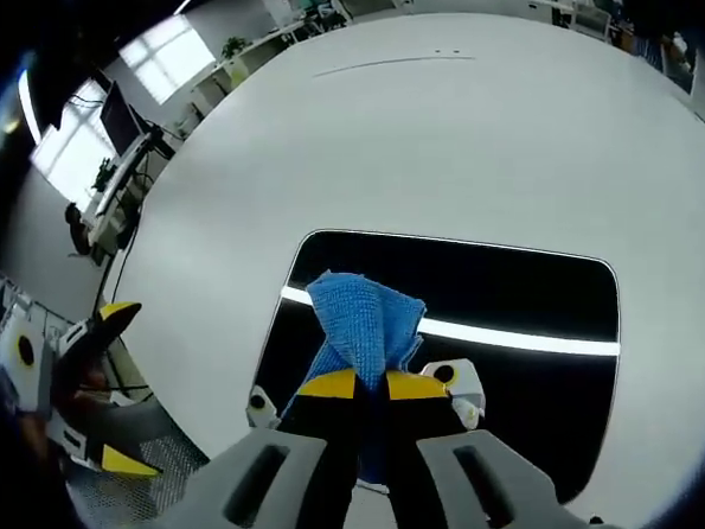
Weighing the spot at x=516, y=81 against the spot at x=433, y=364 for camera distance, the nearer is the spot at x=433, y=364.
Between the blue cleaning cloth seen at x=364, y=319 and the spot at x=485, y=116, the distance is 23.8 cm.
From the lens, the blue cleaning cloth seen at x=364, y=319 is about 10.6 cm away.
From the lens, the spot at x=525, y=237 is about 13.6 cm away.
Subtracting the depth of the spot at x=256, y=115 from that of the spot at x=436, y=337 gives -25.9 cm.
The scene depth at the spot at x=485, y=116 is 19.7 cm.
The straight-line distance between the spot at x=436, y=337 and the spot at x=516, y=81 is 34.9 cm.
